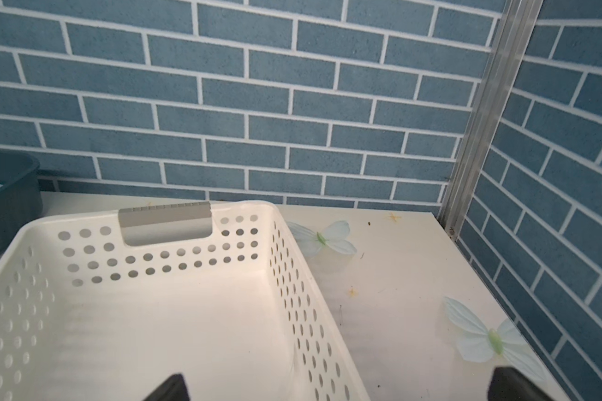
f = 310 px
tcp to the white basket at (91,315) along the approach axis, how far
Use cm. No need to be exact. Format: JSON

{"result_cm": 16}

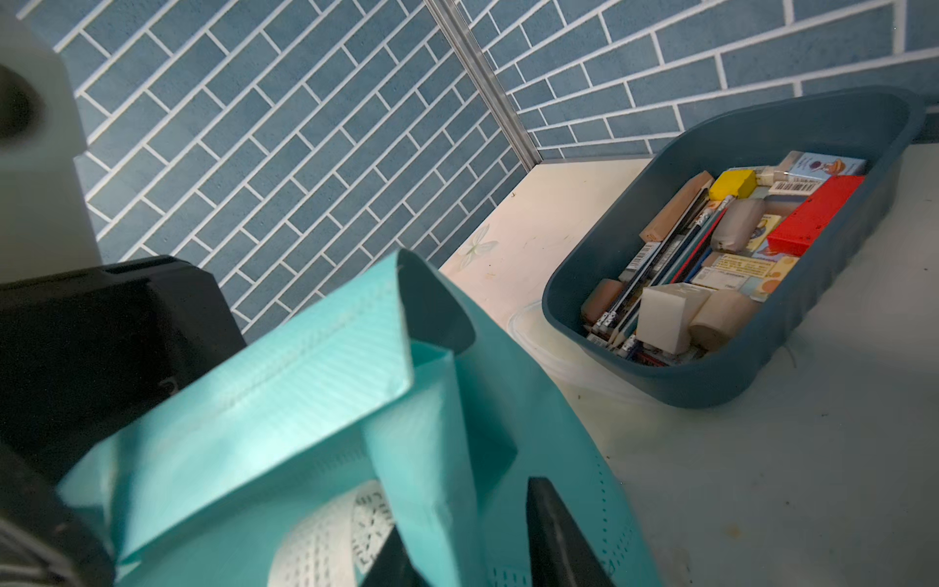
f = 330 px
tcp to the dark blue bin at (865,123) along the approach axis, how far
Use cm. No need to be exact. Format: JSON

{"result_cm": 21}

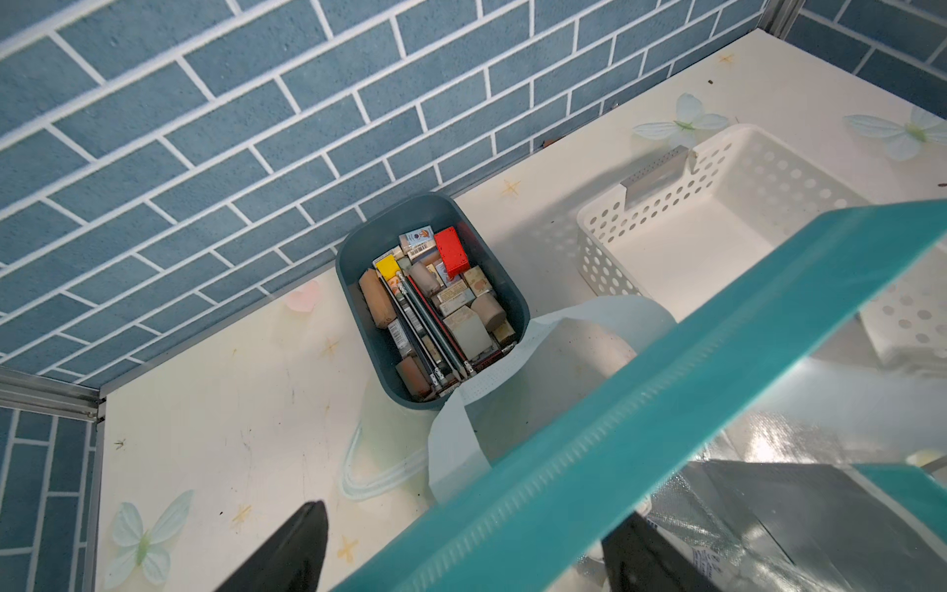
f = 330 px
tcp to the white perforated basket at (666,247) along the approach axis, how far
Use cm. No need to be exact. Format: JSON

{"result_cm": 33}

